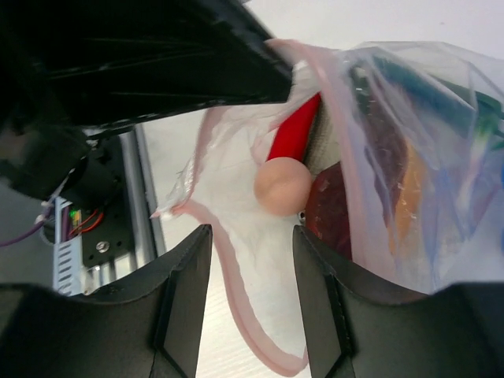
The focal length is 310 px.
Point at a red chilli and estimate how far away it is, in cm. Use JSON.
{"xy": [296, 130], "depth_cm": 31.2}
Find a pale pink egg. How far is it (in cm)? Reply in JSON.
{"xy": [282, 187], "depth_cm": 26.6}
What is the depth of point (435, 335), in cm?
4.0
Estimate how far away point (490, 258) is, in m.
0.26
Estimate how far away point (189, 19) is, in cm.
9.0
